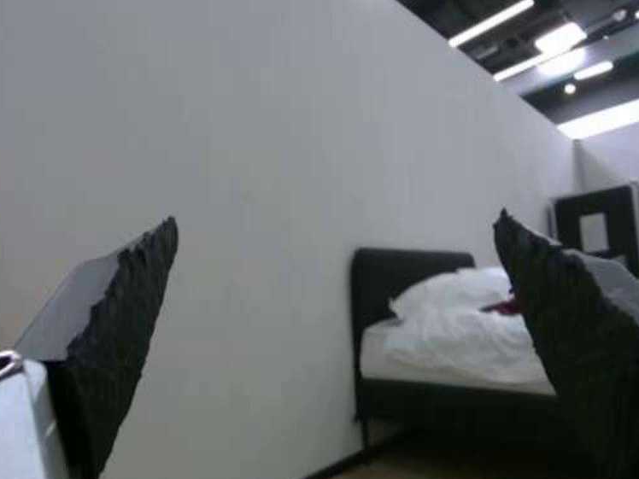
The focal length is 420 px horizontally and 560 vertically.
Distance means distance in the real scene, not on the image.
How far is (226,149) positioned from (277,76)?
432 millimetres

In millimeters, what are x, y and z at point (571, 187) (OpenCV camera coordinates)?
(3183, -499, 5382)

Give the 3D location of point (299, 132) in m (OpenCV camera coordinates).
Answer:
(-0.099, -0.395, 2.040)

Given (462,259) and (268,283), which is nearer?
(268,283)

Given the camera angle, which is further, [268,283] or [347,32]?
[347,32]

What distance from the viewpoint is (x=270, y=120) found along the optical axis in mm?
1912

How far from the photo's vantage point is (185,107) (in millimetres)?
1609

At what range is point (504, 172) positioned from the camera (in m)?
3.879

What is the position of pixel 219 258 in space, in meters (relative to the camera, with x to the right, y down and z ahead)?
(-0.400, 0.055, 1.660)

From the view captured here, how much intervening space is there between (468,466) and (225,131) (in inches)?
62.84

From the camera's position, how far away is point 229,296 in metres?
1.673

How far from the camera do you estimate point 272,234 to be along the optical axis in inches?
73.34

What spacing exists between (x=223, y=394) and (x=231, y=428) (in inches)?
4.34

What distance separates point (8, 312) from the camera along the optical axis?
1.156 m

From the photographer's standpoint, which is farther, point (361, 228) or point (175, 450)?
point (361, 228)

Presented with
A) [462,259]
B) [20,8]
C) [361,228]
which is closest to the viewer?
[20,8]

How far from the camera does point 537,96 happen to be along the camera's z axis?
7656 millimetres

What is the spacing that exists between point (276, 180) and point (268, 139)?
0.144m

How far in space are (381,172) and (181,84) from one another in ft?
4.216

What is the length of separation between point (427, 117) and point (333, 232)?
1232 mm

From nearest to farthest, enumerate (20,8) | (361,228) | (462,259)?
(20,8)
(361,228)
(462,259)

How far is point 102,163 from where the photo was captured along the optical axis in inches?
53.96

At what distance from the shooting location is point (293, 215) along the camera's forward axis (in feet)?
6.435
